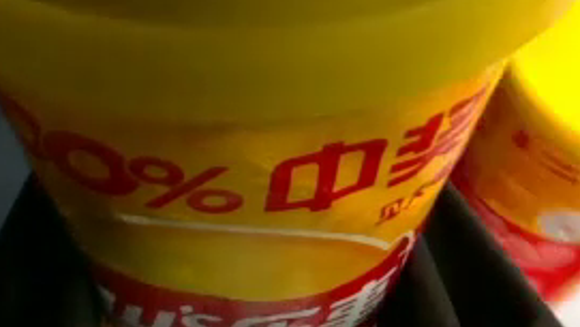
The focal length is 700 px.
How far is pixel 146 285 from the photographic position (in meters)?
0.08

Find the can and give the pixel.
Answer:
[240, 139]

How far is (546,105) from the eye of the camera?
183mm

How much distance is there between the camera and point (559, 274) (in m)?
0.23

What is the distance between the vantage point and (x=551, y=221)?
0.672 ft

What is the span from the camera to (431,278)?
3.55 inches

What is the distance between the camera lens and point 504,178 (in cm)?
20.4
